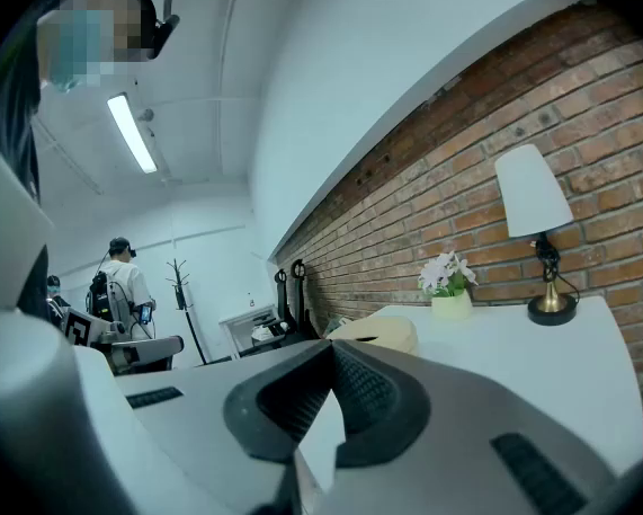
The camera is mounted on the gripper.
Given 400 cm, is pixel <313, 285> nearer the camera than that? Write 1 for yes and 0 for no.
1
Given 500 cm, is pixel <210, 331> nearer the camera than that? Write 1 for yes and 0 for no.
1
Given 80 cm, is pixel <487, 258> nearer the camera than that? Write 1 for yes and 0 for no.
1
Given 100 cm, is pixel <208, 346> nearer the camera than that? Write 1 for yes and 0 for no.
0
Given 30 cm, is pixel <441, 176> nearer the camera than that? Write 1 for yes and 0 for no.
0
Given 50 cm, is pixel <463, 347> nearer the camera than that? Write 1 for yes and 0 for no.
1
